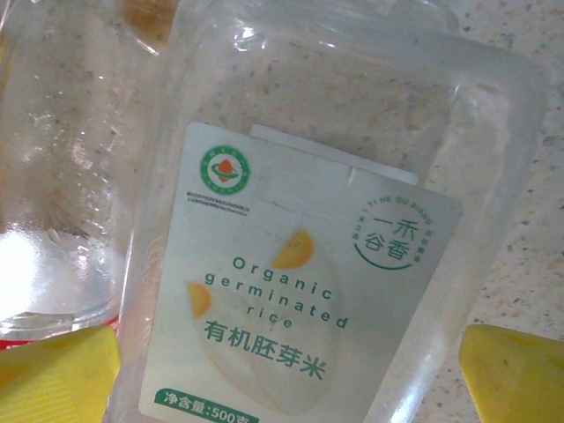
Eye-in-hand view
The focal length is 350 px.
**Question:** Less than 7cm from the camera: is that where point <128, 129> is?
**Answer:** no

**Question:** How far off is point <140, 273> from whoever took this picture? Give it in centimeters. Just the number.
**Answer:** 15.3

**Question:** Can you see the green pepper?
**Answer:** no

